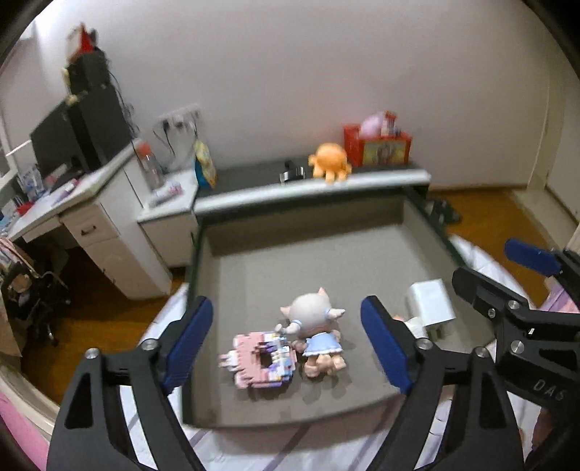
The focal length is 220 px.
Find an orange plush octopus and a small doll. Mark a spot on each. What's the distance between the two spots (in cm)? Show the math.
Orange plush octopus: at (330, 163), depth ≈ 92.0 cm
Small doll: at (315, 333), depth ≈ 17.7 cm
Gap across the image ≈ 44.2 cm
Depth gap = 92.0 − 17.7 = 74.3 cm
Straight-line distance = √(gap across the image² + depth gap²) = √(44.2² + 74.3²) = 86.5 cm
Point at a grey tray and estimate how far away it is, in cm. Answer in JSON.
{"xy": [308, 261], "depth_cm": 27.0}
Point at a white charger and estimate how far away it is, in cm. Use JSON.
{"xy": [430, 303], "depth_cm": 18.4}
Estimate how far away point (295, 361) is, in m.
0.172
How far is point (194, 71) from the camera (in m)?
0.781
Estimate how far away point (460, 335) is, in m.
0.167
